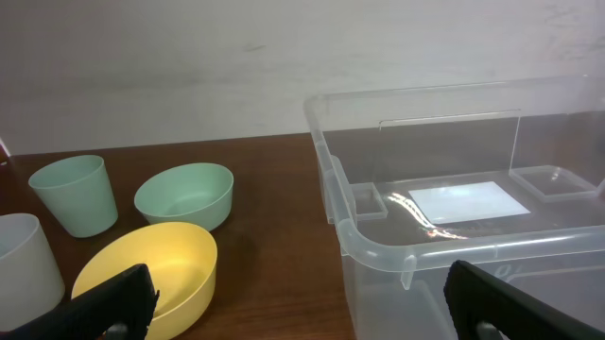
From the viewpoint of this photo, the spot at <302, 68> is 565 mm away.
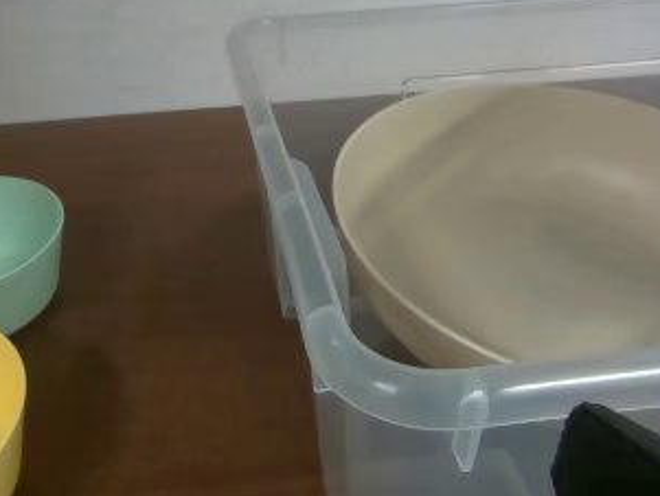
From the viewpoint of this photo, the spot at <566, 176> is 380 mm away.
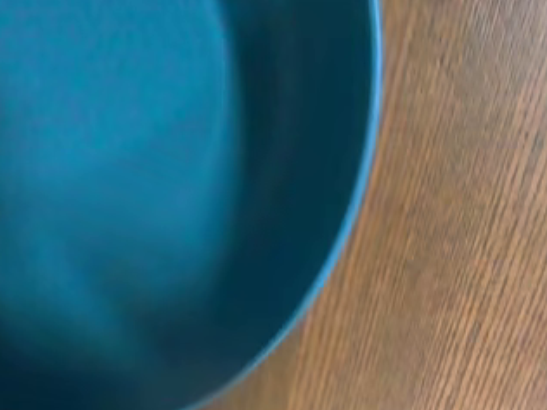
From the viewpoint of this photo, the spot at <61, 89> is 177 mm away.
